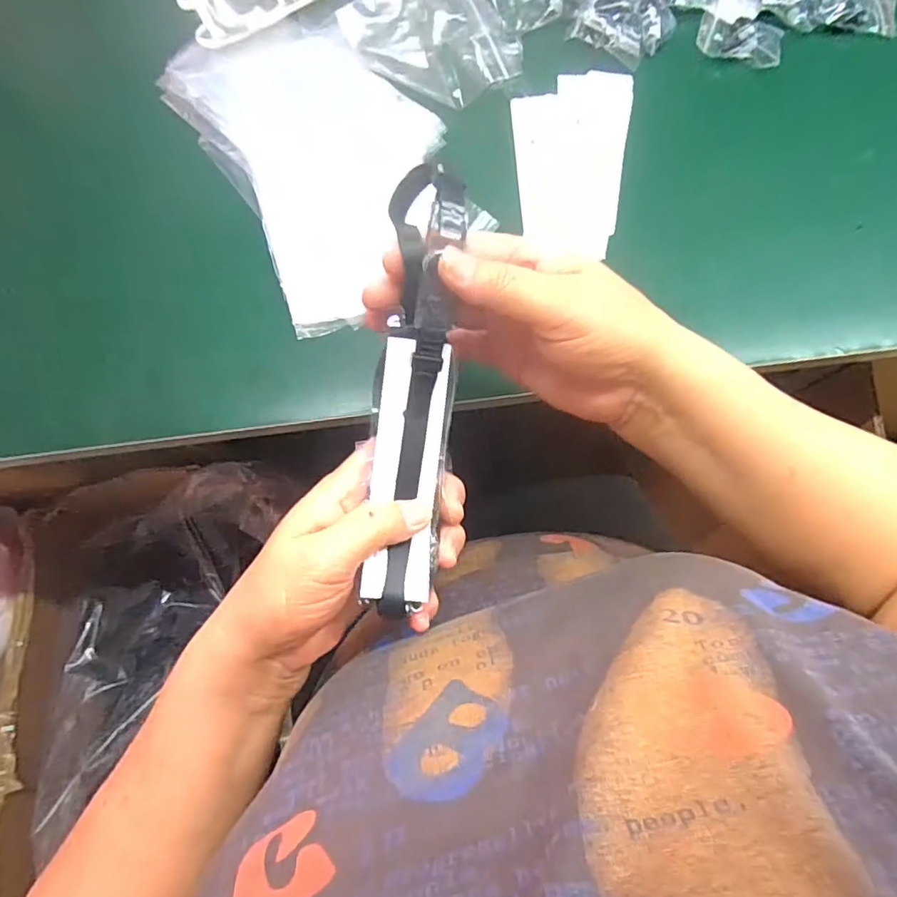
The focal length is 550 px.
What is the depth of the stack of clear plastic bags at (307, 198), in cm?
40.4
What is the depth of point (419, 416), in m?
0.258
